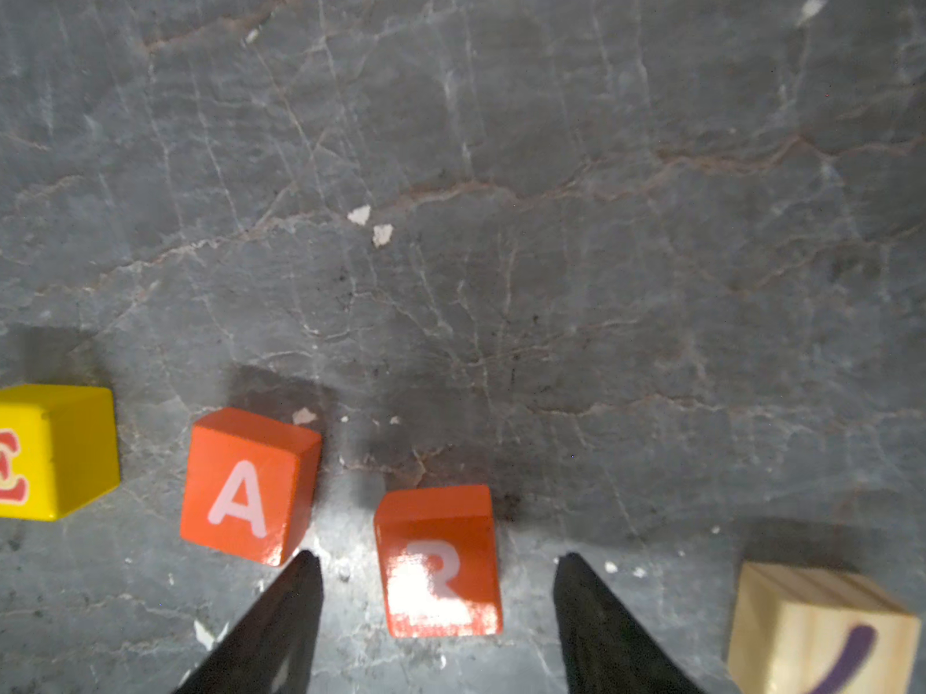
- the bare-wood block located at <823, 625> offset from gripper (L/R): Right 86 mm
